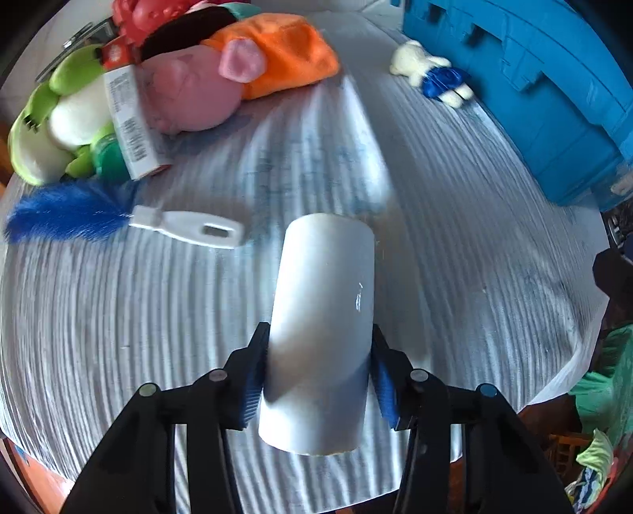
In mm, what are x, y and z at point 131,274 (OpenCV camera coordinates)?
(-132, 5, 137)

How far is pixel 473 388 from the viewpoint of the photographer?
121 mm

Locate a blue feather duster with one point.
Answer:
[79, 216]

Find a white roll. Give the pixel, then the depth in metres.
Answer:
(323,328), 0.087 metres

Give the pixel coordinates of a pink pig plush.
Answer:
(194, 93)

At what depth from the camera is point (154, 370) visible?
119 millimetres

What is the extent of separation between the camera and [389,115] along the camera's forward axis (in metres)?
0.195

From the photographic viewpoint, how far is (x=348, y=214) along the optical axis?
0.514 ft

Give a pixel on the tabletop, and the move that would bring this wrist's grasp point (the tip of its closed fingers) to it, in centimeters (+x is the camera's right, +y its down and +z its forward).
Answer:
(119, 335), offset (-13.7, 1.3, -0.7)

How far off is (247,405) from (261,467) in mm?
81

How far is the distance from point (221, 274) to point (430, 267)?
0.438 feet

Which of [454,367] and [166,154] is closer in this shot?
[454,367]

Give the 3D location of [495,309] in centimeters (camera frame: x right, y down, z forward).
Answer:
(13.1, 3.0, 13.9)

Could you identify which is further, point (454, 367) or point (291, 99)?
point (291, 99)

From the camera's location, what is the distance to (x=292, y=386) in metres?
0.078

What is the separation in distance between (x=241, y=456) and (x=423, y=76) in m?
0.397

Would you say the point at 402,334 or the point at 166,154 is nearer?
the point at 402,334

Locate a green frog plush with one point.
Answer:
[52, 126]

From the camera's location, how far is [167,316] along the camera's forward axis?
0.131m

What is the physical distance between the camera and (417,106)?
0.206 meters

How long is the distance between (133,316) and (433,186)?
242 millimetres

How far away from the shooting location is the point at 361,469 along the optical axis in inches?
4.12
